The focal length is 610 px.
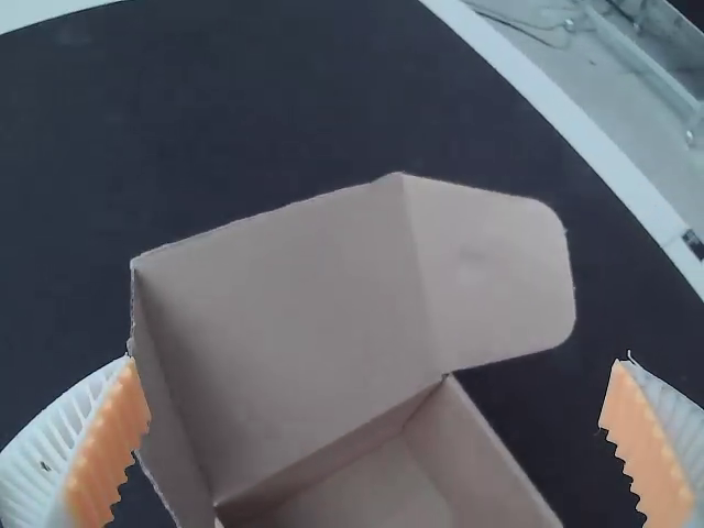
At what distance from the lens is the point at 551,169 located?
72.7cm

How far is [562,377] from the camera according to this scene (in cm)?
52.8

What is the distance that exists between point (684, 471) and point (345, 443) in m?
0.282

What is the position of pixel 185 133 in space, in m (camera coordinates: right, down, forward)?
(-0.193, -0.140, 0.562)

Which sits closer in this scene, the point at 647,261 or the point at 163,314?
the point at 163,314

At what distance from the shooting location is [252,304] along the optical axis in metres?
0.295

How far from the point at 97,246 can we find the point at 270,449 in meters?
0.257

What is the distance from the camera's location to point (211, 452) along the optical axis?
0.939ft

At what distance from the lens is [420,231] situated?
13.83 inches

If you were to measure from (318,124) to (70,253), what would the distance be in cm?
30.4

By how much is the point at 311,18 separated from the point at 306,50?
93 millimetres

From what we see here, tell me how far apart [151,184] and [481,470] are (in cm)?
37.0

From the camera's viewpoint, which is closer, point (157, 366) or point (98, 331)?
point (157, 366)

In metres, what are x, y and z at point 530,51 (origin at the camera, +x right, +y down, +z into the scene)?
(0.786, -1.161, 2.876)

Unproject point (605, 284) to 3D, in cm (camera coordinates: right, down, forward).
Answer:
(24.9, 1.0, 62.8)

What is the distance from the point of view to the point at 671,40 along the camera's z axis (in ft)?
13.295

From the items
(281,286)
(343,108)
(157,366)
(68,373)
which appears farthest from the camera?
(343,108)

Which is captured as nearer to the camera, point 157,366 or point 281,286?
point 157,366

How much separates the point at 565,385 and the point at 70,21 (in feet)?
2.382

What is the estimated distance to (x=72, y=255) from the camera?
0.441 meters

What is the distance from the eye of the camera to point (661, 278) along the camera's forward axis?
26.49 inches

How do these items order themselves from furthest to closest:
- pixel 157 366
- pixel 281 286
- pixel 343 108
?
pixel 343 108 > pixel 281 286 > pixel 157 366

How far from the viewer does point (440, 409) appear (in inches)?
15.30
